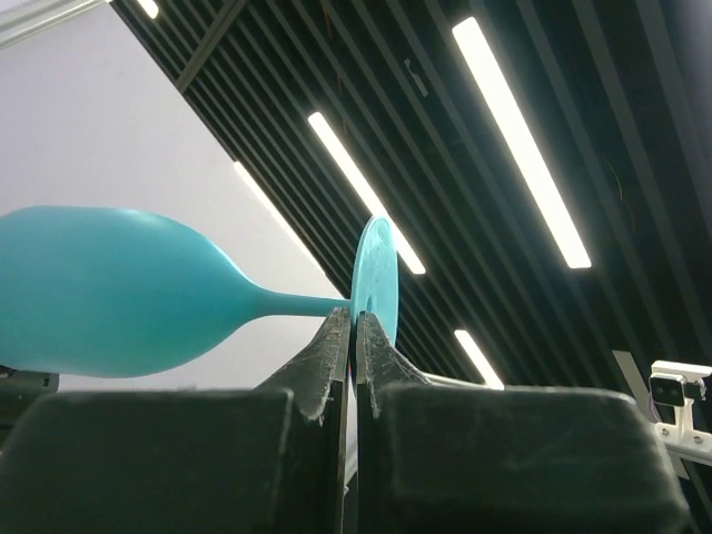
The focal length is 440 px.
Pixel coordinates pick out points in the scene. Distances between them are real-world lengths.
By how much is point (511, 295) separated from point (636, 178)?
1.106 metres

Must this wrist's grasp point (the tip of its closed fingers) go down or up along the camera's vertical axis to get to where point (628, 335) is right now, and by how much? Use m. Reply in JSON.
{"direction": "down", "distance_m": 0.334}

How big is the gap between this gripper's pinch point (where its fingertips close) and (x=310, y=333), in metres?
0.825

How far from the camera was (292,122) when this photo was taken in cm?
265.1

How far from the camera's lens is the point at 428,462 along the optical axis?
0.031m

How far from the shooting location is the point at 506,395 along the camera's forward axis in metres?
0.034

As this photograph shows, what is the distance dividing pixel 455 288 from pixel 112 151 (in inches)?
96.13

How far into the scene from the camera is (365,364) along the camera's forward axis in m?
0.095

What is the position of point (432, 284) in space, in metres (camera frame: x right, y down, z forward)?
(0.524, 0.105, 3.008)

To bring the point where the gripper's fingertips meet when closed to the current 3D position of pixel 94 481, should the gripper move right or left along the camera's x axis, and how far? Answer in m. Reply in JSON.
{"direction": "left", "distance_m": 0.016}

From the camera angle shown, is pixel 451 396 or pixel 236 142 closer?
pixel 451 396

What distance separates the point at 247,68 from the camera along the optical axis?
2.545 meters

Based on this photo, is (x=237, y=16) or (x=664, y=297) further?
(x=237, y=16)

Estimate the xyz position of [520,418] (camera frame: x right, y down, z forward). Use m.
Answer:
(0.013, 0.011, 0.033)

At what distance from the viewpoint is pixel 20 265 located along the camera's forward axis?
5.39 inches

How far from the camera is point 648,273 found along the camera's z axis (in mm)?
1964

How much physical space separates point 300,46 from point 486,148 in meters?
1.075

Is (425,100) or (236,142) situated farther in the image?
(236,142)

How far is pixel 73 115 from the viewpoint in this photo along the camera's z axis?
2.381 ft

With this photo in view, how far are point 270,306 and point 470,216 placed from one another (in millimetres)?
2392

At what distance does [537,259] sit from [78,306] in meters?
2.433

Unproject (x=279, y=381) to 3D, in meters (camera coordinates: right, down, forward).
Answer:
(-0.015, 0.022, 0.086)

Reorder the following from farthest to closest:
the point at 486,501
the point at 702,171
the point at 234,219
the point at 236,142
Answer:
1. the point at 236,142
2. the point at 702,171
3. the point at 234,219
4. the point at 486,501

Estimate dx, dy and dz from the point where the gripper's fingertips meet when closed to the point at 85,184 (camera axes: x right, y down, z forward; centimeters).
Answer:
(-45.6, -16.1, 58.0)

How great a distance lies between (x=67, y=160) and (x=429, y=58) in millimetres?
1534

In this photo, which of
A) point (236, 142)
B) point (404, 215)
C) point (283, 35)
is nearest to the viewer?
point (283, 35)

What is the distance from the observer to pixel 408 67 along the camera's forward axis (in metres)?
1.973
